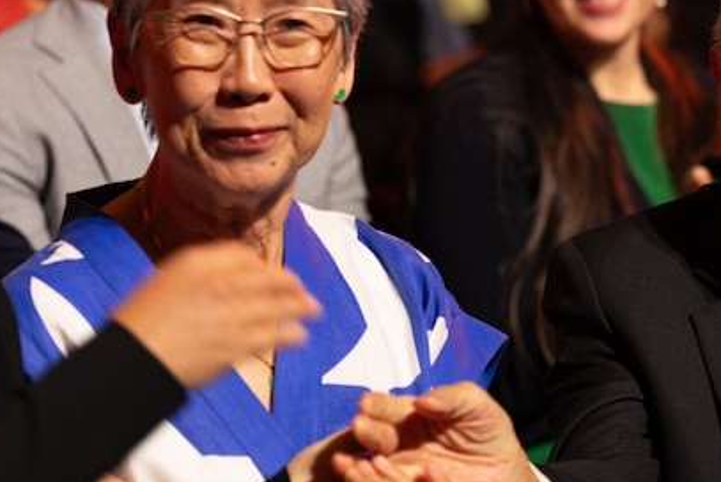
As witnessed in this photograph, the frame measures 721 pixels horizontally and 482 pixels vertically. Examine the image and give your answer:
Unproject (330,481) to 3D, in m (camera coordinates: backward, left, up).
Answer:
(-4.09, 0.03, -0.25)

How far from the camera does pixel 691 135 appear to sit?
7.67 meters

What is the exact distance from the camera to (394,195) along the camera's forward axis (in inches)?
305

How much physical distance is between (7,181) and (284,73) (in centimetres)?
204

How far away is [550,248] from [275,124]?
7.86ft

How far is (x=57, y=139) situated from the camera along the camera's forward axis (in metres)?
6.61

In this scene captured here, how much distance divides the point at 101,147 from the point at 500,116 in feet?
2.87

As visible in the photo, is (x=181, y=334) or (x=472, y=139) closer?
(x=181, y=334)

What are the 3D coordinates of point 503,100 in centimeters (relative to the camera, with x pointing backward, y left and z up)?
(-724, -26, 26)

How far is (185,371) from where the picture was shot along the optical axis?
3.28 m

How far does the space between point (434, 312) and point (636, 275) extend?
255mm

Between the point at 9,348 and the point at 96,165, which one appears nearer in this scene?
the point at 9,348

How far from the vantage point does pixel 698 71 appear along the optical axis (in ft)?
27.3

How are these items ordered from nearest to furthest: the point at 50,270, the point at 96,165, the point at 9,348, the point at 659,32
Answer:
the point at 9,348
the point at 50,270
the point at 96,165
the point at 659,32

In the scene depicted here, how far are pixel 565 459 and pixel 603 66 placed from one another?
3.11 m

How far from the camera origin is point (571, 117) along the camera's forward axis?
23.8 ft

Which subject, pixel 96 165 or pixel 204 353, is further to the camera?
pixel 96 165

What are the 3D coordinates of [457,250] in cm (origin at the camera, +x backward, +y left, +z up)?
(-693, -17, -2)

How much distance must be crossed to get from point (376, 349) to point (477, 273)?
7.25 ft

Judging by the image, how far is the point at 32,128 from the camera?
663cm

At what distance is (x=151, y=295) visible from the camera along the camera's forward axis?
3.33 meters

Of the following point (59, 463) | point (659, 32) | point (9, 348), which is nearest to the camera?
point (59, 463)

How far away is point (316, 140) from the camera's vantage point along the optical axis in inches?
186
